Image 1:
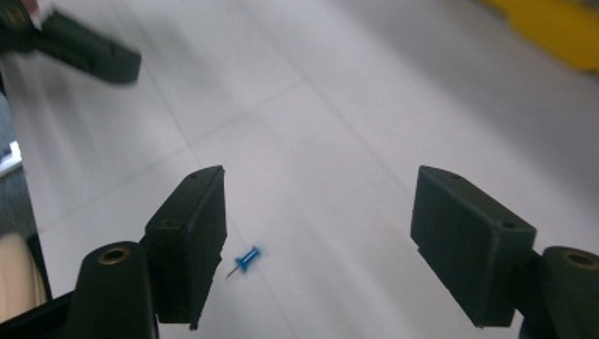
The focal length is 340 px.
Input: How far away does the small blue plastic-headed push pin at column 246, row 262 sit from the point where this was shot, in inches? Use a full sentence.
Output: The distance from the camera to the small blue plastic-headed push pin at column 246, row 262 is 7 inches.
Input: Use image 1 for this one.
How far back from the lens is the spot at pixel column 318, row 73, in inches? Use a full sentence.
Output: The spot at pixel column 318, row 73 appears at a camera distance of 9 inches.
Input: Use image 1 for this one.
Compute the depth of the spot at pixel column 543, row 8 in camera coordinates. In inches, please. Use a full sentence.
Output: Measured from the camera, the spot at pixel column 543, row 8 is 8 inches away.
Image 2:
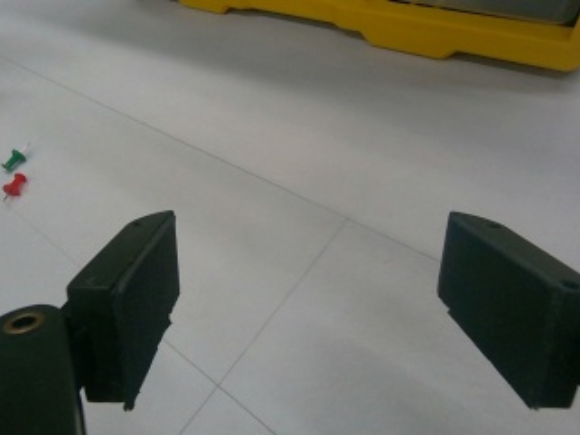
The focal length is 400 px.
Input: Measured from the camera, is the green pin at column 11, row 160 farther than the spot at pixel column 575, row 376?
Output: Yes.
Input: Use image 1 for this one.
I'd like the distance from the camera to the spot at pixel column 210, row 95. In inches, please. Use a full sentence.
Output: Along the camera's viewing axis, the spot at pixel column 210, row 95 is 9 inches out.
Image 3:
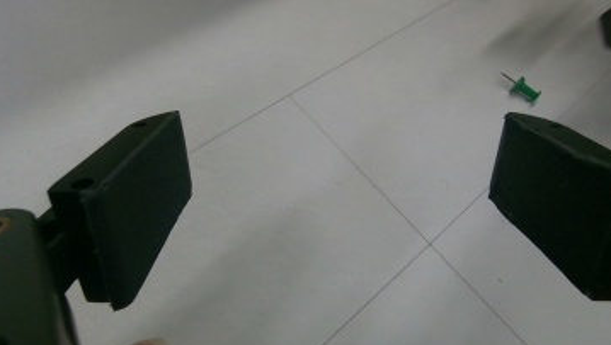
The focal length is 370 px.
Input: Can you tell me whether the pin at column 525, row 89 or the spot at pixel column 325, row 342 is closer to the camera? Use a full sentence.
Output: Between the pin at column 525, row 89 and the spot at pixel column 325, row 342, the one more in the foreground is the spot at pixel column 325, row 342.
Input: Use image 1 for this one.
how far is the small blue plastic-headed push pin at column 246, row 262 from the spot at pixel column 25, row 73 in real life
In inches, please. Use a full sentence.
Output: The distance of the spot at pixel column 25, row 73 from the small blue plastic-headed push pin at column 246, row 262 is about 10 inches.
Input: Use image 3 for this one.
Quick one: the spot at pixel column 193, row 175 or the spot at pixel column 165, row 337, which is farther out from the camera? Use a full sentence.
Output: Between the spot at pixel column 165, row 337 and the spot at pixel column 193, row 175, the one lying at greater depth is the spot at pixel column 193, row 175.
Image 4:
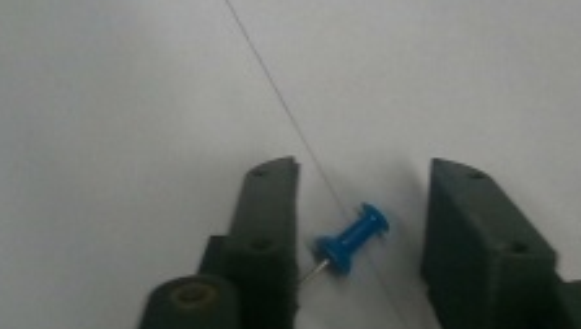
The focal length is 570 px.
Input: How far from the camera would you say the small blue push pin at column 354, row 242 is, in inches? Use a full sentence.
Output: The depth of the small blue push pin at column 354, row 242 is 4 inches.
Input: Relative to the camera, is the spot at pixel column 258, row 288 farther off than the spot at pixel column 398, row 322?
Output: No.
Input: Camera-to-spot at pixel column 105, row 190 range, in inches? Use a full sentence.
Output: Relative to the camera, the spot at pixel column 105, row 190 sits at a depth of 5 inches.
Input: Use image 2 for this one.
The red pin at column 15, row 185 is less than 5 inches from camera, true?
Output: No.
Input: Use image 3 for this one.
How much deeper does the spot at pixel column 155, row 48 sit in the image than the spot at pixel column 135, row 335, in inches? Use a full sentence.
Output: The spot at pixel column 155, row 48 is more remote from the camera than the spot at pixel column 135, row 335 by 2 inches.
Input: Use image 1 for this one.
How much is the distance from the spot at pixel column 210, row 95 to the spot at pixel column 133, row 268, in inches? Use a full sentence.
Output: The vector from the spot at pixel column 210, row 95 to the spot at pixel column 133, row 268 has a length of 8 inches.
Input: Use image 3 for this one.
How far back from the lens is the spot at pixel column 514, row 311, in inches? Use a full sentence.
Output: The estimated depth of the spot at pixel column 514, row 311 from the camera is 5 inches.
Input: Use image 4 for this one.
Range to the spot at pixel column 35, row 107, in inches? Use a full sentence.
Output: The spot at pixel column 35, row 107 has a depth from the camera of 5 inches.
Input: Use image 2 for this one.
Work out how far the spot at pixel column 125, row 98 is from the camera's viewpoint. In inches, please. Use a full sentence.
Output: The camera sees the spot at pixel column 125, row 98 at a depth of 11 inches.
